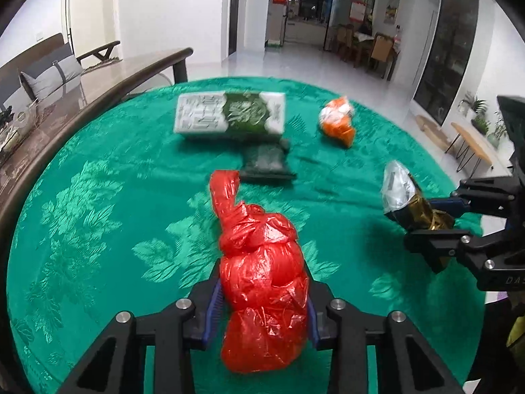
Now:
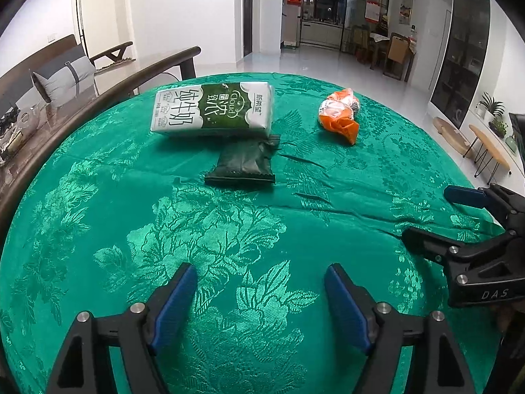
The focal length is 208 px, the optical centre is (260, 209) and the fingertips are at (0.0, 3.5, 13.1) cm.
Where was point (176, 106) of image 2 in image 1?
[200, 110]
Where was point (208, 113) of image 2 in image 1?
[231, 118]
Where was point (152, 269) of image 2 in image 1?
[201, 256]
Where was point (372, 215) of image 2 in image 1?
[373, 205]
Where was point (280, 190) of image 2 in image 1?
[299, 186]
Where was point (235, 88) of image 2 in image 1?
[256, 98]
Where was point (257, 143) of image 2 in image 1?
[275, 147]
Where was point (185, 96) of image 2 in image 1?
[208, 102]
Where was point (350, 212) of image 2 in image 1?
[356, 203]
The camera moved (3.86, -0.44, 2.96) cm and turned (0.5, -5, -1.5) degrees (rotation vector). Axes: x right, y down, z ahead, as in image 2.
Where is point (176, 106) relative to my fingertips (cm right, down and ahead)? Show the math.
Same point in image 1: (200, 110)
Lens distortion: too large to triangulate
Estimated depth: about 17.4 cm
Right of the camera: about -8.2 cm
Down from the camera: about -10.1 cm
Offset = (right, down, depth) - fingertips = (-8.2, -10.1, 17.4) - (0.0, 3.5, 13.1) = (-8.2, -13.6, 4.3) cm
If I closed now, would that point be between the fingertips? no
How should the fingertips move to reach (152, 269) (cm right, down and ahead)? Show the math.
Same point in image 1: (201, 256)
Lens distortion: too large to triangulate
Estimated depth: about 11.8 cm
Right of the camera: about -7.0 cm
Down from the camera: about 3.9 cm
Offset = (right, down, depth) - fingertips = (-7.0, 3.9, 11.8) - (0.0, 3.5, 13.1) = (-7.0, 0.4, -1.3) cm
If I closed now, would that point be between the fingertips? no
